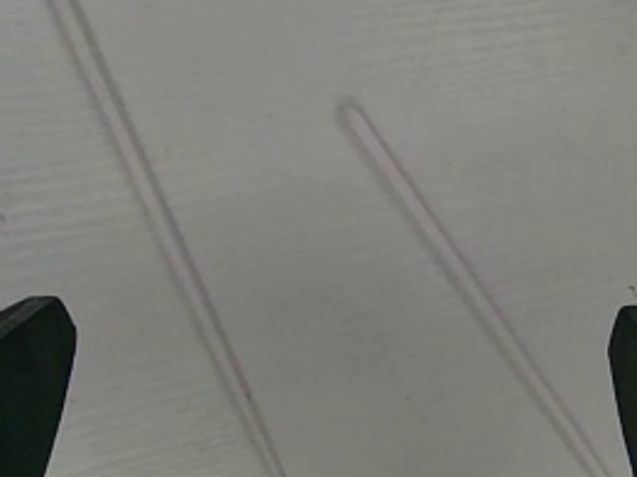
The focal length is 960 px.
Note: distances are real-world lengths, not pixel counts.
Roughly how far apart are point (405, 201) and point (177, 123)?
0.079 meters

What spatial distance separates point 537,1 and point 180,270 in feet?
0.489

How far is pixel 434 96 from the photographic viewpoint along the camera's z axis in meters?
0.317

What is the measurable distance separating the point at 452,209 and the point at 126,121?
111 millimetres

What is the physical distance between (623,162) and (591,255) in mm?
35

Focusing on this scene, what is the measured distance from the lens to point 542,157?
0.329 m

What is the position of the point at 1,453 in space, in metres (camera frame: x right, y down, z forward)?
(-0.041, 0.028, 0.128)

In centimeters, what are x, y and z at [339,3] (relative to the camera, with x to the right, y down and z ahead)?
(0.7, -7.5, 30.5)

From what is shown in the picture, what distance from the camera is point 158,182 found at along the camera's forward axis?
0.994ft

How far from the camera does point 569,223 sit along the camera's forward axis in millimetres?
336

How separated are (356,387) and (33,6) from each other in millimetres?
161

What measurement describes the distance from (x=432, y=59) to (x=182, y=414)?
0.469 feet

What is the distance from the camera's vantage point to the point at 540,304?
1.114ft

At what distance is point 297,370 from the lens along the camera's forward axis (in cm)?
32.4

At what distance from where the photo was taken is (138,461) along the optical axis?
31.8cm

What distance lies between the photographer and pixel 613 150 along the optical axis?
13.18 inches

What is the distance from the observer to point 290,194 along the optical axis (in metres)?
0.313

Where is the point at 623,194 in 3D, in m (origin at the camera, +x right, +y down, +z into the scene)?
(0.110, -0.016, 0.339)
